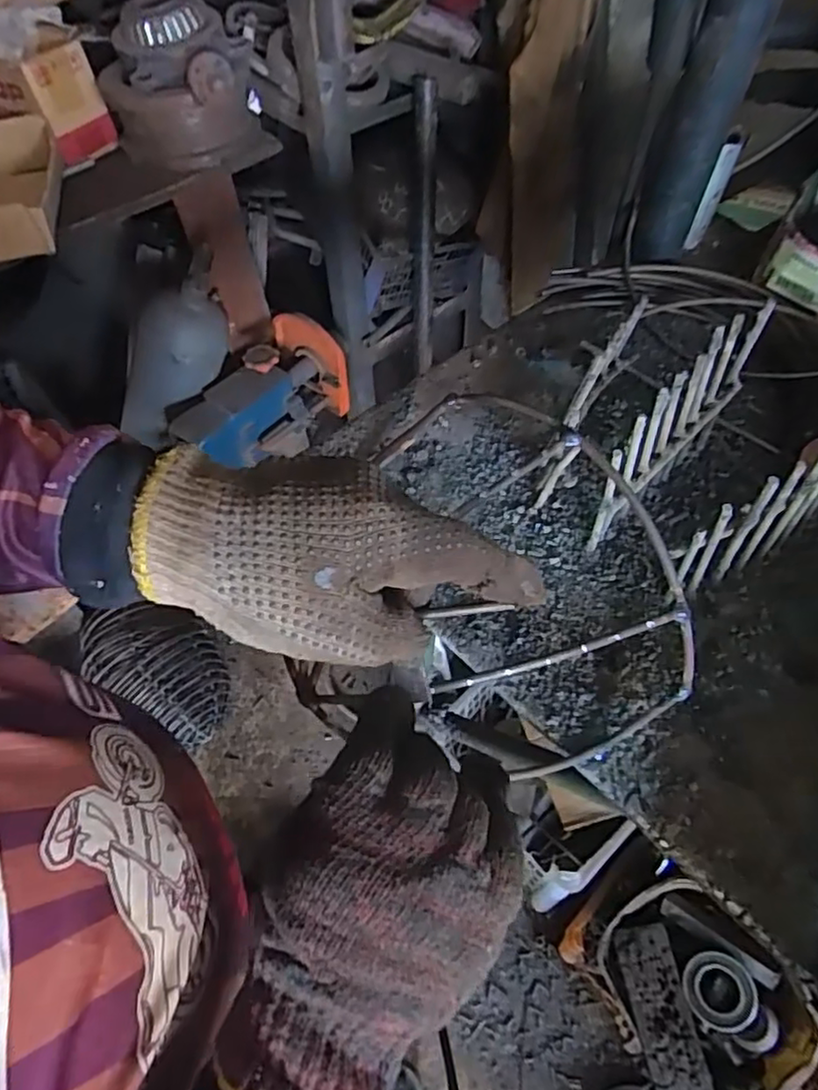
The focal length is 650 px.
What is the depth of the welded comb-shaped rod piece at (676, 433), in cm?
42.0
